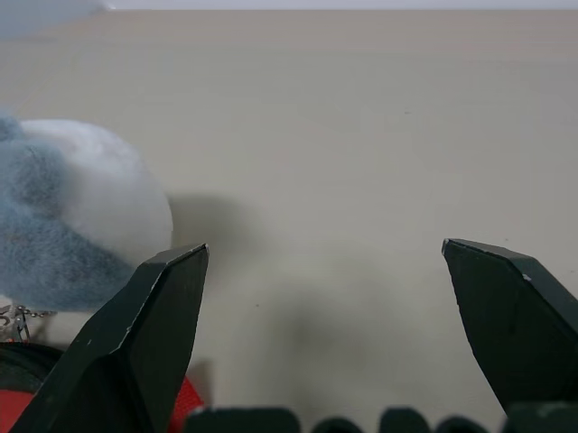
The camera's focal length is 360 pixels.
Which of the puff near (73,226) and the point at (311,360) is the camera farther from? The point at (311,360)
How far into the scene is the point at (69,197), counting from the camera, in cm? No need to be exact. Approx. 11 cm
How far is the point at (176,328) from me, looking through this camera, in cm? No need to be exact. Approx. 8 cm
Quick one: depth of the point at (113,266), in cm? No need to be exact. Approx. 12 cm
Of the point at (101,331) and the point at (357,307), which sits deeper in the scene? The point at (357,307)
